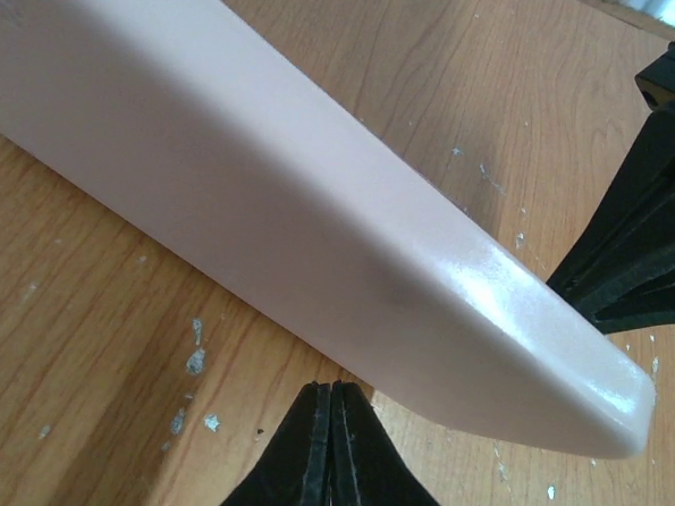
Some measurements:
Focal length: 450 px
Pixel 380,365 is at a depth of one hundred eight millimetres.
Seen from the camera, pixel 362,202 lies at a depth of sixty-two millimetres.
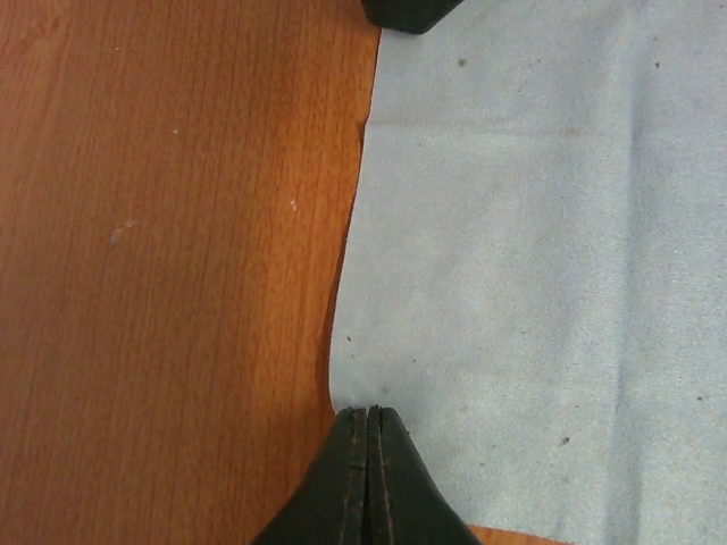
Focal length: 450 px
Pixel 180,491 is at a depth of one hundred three millimetres.
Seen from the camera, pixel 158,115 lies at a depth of one hundred nineteen millimetres.
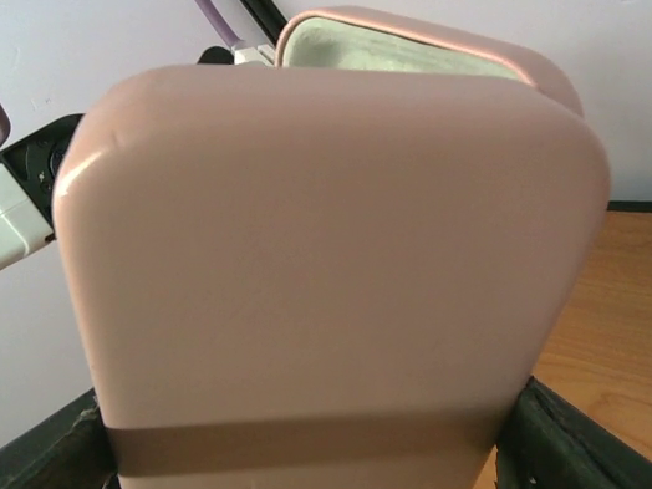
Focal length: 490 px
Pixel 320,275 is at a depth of sixty-five millimetres.
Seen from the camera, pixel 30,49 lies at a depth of five hundred ninety-one millimetres.
